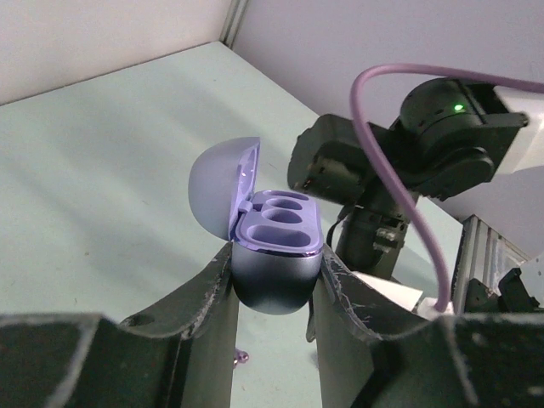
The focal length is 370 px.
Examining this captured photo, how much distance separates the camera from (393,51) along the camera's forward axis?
744 mm

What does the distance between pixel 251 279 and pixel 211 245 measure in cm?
40.0

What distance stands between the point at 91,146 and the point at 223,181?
46.9 cm

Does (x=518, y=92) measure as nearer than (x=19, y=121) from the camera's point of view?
Yes

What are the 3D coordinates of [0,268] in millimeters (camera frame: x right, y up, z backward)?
(-280, -67, -383)

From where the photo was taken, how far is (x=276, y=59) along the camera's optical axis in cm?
88.2

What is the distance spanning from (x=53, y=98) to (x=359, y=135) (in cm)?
49.1

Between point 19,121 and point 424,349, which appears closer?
point 424,349

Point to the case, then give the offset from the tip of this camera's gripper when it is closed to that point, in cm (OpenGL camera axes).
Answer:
(277, 246), offset (-0.1, 0.6, 3.8)

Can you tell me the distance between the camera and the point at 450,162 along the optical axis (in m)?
0.262

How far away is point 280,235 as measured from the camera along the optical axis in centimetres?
11.7

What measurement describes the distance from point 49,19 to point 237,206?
0.528m

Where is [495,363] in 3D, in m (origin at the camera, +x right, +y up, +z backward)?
(0.019, -0.014, -0.031)

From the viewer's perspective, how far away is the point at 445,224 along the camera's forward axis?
0.770 m

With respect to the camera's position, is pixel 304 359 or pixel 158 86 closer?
pixel 304 359

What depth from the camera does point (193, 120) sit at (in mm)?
653

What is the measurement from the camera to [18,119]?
506 millimetres

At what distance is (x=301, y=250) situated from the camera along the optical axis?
11.0 cm
